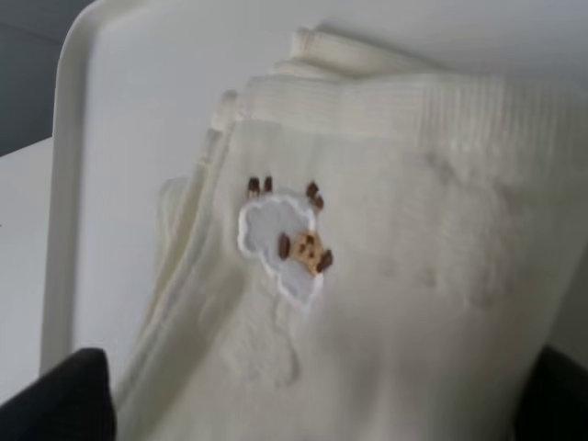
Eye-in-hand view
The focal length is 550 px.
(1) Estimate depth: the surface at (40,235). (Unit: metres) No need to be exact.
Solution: 0.36 metres
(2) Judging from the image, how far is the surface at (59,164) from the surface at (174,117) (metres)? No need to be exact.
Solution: 0.10 metres
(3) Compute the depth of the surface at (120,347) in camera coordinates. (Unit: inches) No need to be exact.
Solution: 11 inches
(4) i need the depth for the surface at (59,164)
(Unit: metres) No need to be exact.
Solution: 0.33 metres
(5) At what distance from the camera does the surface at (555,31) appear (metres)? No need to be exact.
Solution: 0.15 metres
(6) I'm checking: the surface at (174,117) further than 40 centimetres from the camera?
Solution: no
